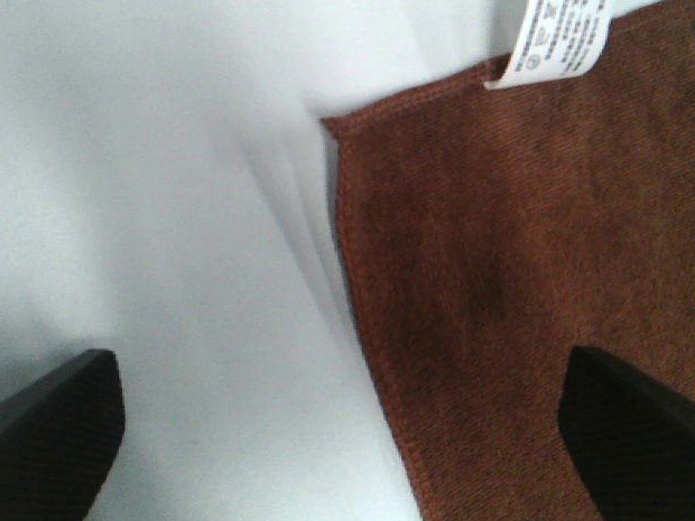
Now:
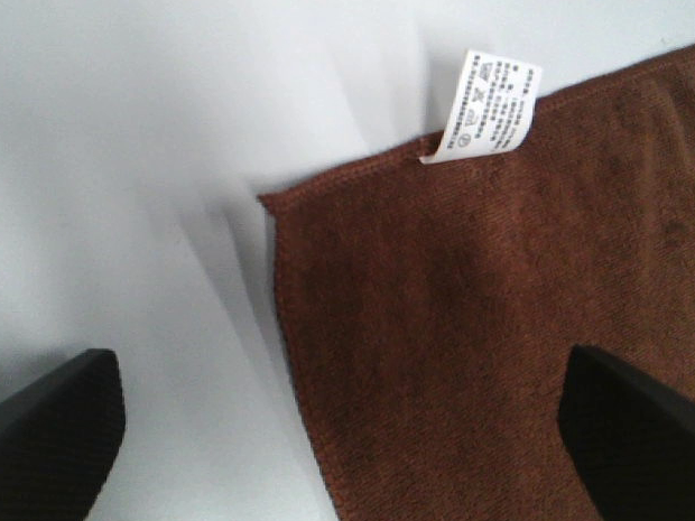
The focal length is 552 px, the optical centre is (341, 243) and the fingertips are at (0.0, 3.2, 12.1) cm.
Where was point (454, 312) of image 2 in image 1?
[515, 247]
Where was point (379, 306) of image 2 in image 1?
[439, 238]
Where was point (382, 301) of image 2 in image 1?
[442, 233]
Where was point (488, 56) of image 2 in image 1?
out of view
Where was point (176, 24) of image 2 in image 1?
out of view
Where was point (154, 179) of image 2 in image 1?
[217, 106]
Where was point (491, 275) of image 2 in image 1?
[555, 208]
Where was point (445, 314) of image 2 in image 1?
[506, 248]
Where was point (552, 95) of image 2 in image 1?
[626, 16]
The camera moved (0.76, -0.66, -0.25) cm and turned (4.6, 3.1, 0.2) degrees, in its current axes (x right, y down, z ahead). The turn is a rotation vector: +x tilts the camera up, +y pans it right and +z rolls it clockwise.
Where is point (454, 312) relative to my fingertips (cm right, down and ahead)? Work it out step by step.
Same point in image 1: (515, 247)
Lens distortion: small
Without the rotation = (515, 247) rotated by (-4.6, -3.1, -0.2) degrees = (483, 290)
Parallax in x = 483 − 454 = 29 px
Pixels from centre = 483 − 341 = 142 px
Depth = (focal length × move right − pixels from centre × move ahead) ÷ parallax = (552 × 0.76 − 142 × (-0.25)) ÷ 29 = (419.52 − (-35.5)) ÷ 29 = 455.02 ÷ 29 = 15.7 cm
Right of the camera = (x − centre x) × depth ÷ focal length = (454 − 341) × 15.7 ÷ 552 = 3.2 cm
Down from the camera = (y − centre y) × depth ÷ focal length = (312 − 243) × 15.7 ÷ 552 = 2.0 cm
Offset = (right, down, depth) − fingertips = (3.2, 2.0, 15.7) − (0.0, 3.2, 12.1) = (3.2, -1.2, 3.6) cm
Between the fingers? no
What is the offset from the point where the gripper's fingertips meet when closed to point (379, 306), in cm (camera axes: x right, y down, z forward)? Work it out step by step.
Same point in image 1: (439, 238)
Lens distortion: small
Without the rotation = (439, 238) rotated by (-4.6, -3.1, -0.2) degrees = (409, 282)
Parallax in x = 409 − 379 = 30 px
Pixels from centre = 409 − 341 = 68 px
Depth = (focal length × move right − pixels from centre × move ahead) ÷ parallax = (552 × 0.76 − 68 × (-0.25)) ÷ 30 = (419.52 − (-17)) ÷ 30 = 436.52 ÷ 30 = 14.6 cm
Right of the camera = (x − centre x) × depth ÷ focal length = (379 − 341) × 14.6 ÷ 552 = 1.0 cm
Down from the camera = (y − centre y) × depth ÷ focal length = (306 − 243) × 14.6 ÷ 552 = 1.7 cm
Offset = (right, down, depth) − fingertips = (1.0, 1.7, 14.6) − (0.0, 3.2, 12.1) = (1.0, -1.5, 2.5) cm
Between the fingers? no
